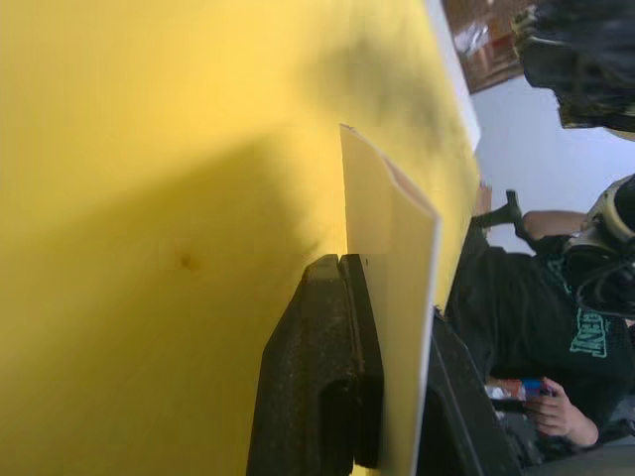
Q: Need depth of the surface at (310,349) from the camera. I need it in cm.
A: Around 6.2 cm
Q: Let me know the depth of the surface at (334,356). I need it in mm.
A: Around 61 mm
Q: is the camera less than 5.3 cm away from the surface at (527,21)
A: Nope
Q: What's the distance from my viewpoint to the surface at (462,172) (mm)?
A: Around 324 mm
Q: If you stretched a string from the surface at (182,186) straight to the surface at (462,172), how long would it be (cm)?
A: Around 28.4 cm
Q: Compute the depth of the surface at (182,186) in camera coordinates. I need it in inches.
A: Around 3.5 in
